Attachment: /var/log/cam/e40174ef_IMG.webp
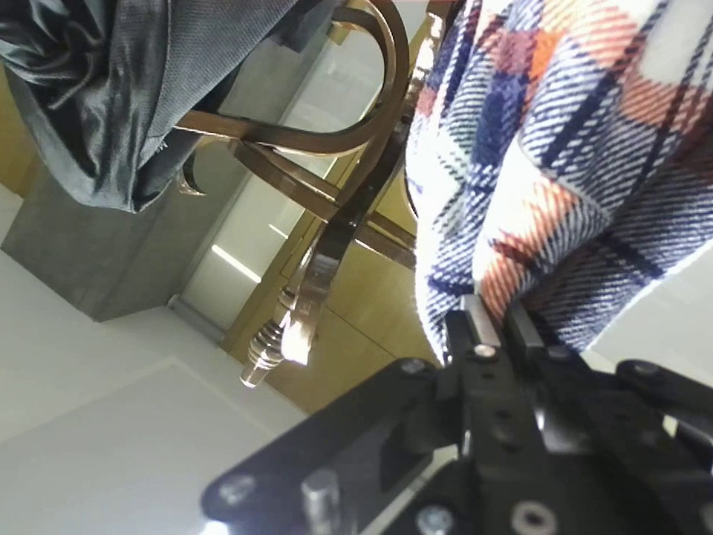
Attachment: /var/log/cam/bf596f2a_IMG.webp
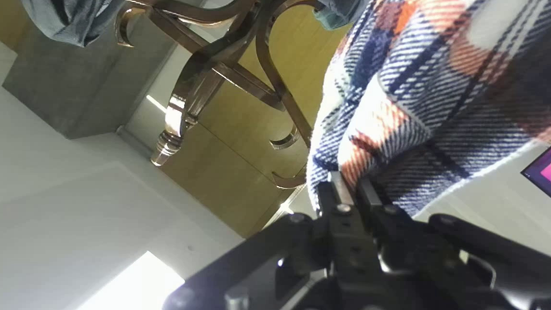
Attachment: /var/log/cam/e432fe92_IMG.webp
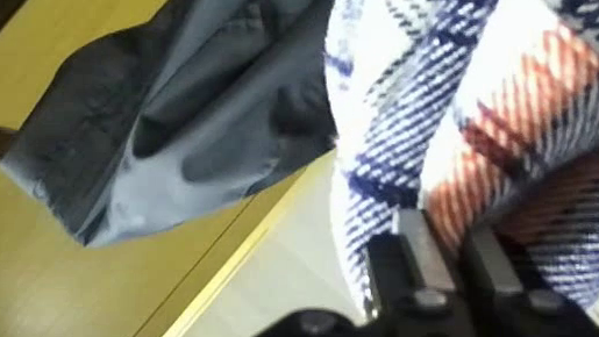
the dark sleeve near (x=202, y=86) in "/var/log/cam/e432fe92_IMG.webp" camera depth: 0.36 metres.
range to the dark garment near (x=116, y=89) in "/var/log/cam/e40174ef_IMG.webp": 0.37 metres.
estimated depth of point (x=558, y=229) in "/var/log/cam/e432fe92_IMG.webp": 0.15 metres.
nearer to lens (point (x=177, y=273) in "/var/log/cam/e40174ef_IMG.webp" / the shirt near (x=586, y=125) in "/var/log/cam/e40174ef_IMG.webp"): The shirt near (x=586, y=125) in "/var/log/cam/e40174ef_IMG.webp".
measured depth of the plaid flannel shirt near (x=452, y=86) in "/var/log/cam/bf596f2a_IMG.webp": 0.13 metres.
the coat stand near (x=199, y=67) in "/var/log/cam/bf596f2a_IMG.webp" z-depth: 0.34 metres.
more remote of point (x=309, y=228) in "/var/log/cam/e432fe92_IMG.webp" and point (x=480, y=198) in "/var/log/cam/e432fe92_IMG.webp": Point (x=309, y=228) in "/var/log/cam/e432fe92_IMG.webp".
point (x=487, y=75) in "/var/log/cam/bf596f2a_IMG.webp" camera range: 0.13 metres.
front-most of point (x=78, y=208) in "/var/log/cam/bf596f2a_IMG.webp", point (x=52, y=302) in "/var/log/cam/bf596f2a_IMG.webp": Point (x=52, y=302) in "/var/log/cam/bf596f2a_IMG.webp".
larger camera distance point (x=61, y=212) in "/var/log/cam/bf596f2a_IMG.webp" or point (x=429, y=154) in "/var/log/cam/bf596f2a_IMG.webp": Point (x=61, y=212) in "/var/log/cam/bf596f2a_IMG.webp".
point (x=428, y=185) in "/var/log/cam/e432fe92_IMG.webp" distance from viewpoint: 0.16 metres.
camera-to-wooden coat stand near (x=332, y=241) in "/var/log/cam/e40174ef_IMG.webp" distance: 0.30 metres.
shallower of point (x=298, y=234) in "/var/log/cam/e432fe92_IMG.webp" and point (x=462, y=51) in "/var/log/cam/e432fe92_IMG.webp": Point (x=462, y=51) in "/var/log/cam/e432fe92_IMG.webp".
